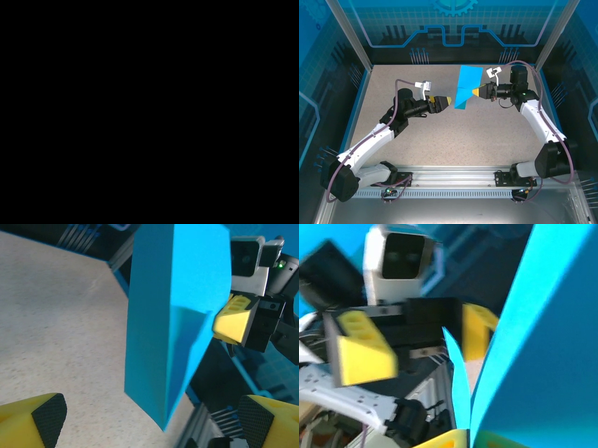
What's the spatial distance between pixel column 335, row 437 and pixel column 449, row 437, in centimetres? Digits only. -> 242.6
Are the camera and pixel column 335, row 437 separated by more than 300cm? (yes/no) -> no
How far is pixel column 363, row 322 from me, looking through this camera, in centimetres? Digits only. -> 20.5
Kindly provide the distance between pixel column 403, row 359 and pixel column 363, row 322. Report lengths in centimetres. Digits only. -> 7.4
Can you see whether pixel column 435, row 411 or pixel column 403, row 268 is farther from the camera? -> pixel column 435, row 411
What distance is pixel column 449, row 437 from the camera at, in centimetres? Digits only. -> 8.1
